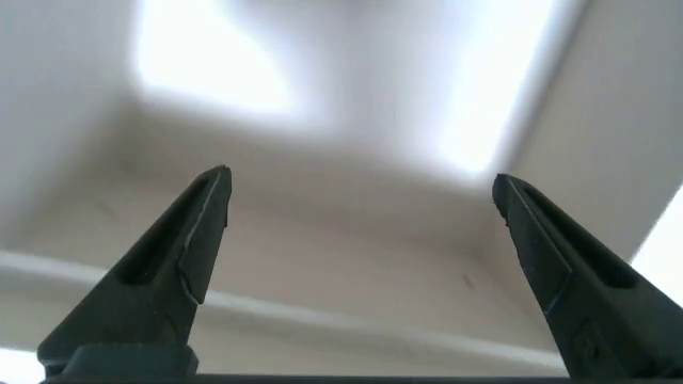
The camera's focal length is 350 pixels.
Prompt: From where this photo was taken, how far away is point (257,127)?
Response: ~0.298 m

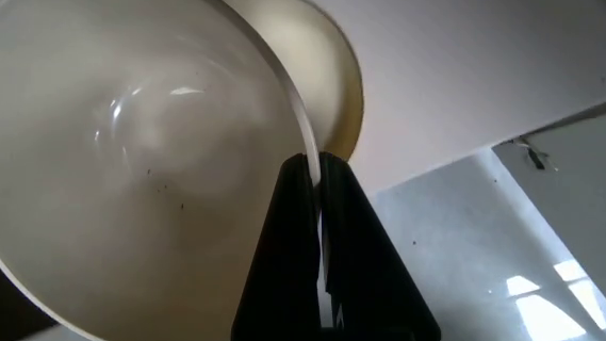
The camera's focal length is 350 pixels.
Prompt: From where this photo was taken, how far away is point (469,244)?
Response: ~0.575 m

